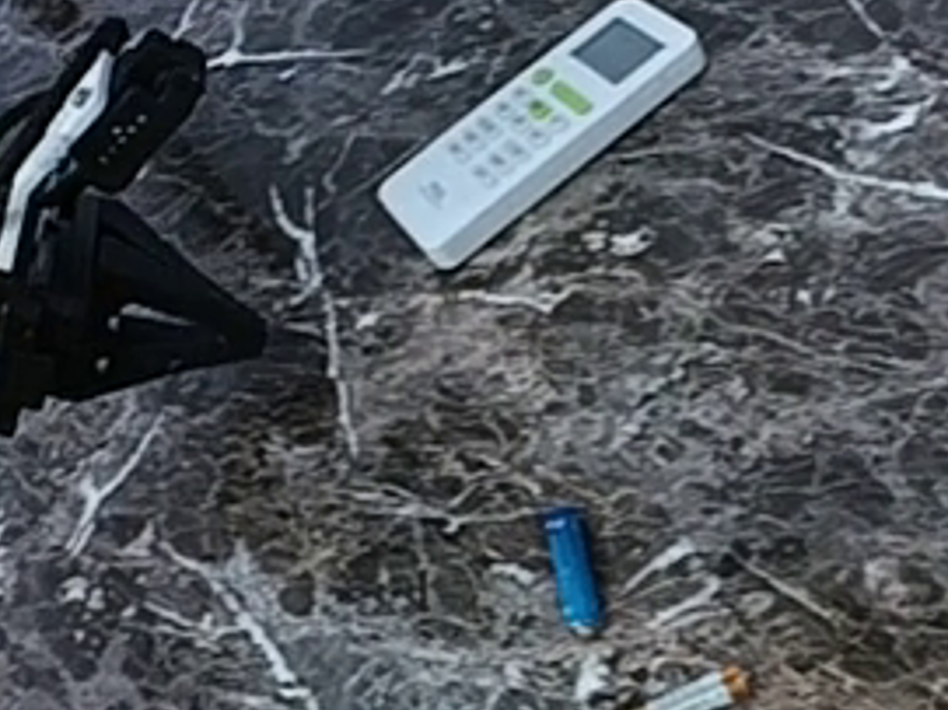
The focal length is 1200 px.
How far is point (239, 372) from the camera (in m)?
0.477
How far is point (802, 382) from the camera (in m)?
0.368
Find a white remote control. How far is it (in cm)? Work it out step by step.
Location: (550, 120)
Opposite edges: (409, 232), (675, 22)
Apparent size = √((675 - 409)² + (232 - 22)²) = 339 px
Physical size ≈ 13.7 cm
Distance from the camera = focal length · physical size / apparent size = 1200 · 13.7 / 339 = 48.5 cm
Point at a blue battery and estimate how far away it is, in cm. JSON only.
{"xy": [564, 522], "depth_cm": 36.0}
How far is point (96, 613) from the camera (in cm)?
42.1
